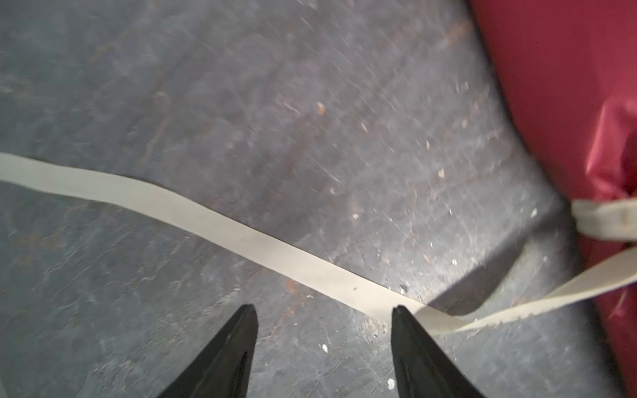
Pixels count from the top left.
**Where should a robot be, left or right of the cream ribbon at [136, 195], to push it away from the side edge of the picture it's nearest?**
left

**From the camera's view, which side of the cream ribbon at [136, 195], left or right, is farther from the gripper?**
left

